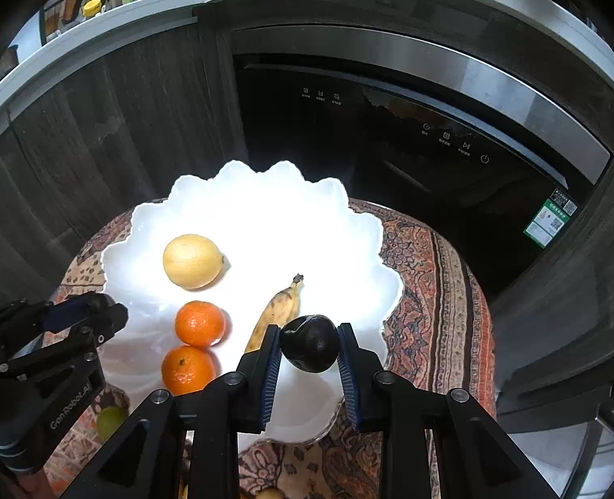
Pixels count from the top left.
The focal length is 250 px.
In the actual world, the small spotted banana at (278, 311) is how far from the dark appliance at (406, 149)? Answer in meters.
0.27m.
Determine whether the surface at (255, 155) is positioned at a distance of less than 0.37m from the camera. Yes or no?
No.
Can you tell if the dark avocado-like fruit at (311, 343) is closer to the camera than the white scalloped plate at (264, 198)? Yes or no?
Yes.
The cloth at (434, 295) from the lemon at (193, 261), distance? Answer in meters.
0.25m.
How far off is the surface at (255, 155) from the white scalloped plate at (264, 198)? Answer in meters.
0.30m.
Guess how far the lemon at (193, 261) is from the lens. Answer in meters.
0.21m.
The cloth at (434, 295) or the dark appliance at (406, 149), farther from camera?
The dark appliance.
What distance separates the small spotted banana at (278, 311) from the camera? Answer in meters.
0.20m.
